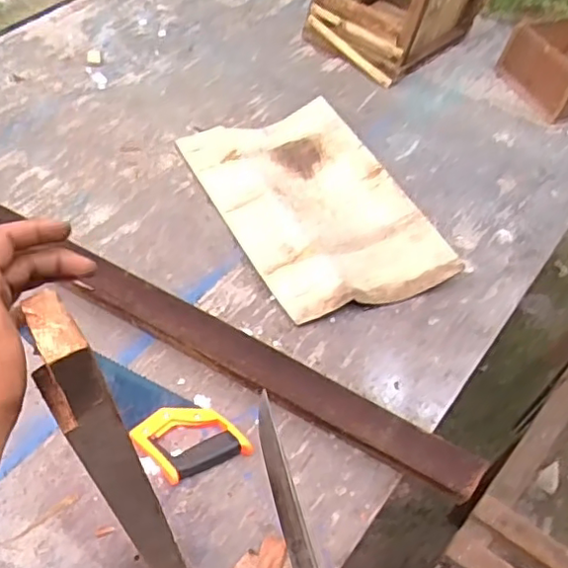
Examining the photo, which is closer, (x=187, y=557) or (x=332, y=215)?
(x=187, y=557)

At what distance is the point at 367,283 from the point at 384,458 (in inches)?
14.19

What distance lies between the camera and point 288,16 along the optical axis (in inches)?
67.16

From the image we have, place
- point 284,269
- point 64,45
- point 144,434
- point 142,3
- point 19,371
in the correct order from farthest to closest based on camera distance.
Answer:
point 142,3
point 64,45
point 284,269
point 144,434
point 19,371

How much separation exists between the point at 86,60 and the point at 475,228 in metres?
0.879

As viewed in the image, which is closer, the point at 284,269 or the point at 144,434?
the point at 144,434

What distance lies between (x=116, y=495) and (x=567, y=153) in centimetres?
130.2

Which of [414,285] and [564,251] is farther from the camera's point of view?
[564,251]

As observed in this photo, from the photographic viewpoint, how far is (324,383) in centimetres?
87.0

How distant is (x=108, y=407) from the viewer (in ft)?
1.259

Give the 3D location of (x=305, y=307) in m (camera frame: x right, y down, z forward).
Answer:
(0.028, 0.044, 1.010)

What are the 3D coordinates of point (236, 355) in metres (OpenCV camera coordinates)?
(-0.070, 0.103, 0.886)

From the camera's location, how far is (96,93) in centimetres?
137.2

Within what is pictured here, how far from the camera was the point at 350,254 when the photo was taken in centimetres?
115.9

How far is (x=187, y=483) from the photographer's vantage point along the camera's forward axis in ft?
2.558

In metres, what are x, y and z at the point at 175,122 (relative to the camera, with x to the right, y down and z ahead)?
(-0.230, -0.311, 1.342)

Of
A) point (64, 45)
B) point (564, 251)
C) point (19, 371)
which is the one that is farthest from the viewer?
point (564, 251)

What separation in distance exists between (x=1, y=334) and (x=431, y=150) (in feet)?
4.011

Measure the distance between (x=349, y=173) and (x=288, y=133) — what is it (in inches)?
6.47

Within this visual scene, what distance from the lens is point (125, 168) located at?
1211 mm

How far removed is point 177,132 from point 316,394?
27.07 inches

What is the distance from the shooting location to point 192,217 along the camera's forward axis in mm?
1149

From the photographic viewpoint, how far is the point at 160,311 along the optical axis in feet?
3.010
